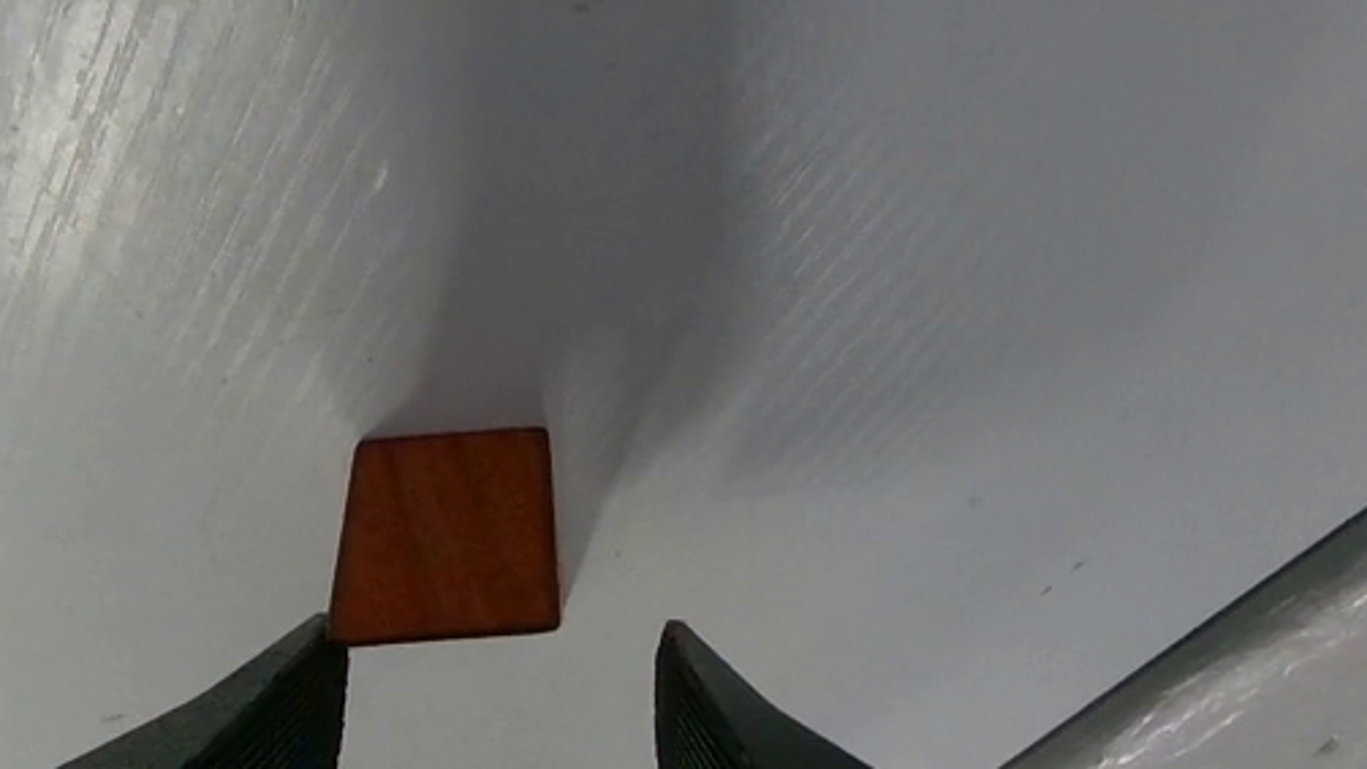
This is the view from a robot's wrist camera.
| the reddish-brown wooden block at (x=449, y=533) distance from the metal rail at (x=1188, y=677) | 152 mm |
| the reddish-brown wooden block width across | 30 mm |
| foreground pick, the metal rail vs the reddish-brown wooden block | the reddish-brown wooden block |
